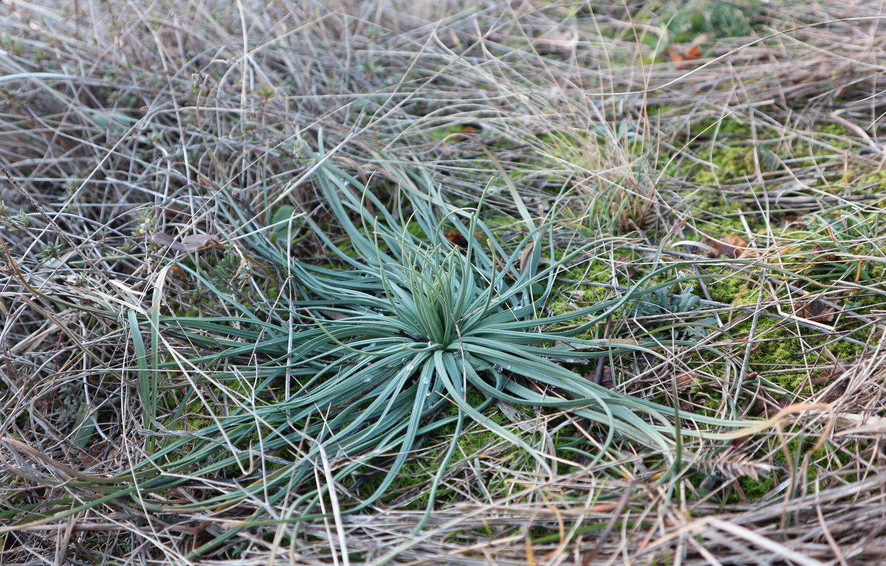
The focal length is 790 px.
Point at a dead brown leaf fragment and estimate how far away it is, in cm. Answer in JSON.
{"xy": [188, 242], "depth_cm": 35.2}
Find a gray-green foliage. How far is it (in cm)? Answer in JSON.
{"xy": [383, 351], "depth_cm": 31.4}
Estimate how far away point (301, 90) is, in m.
0.465
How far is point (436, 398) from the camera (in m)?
0.312
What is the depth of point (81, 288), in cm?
34.1
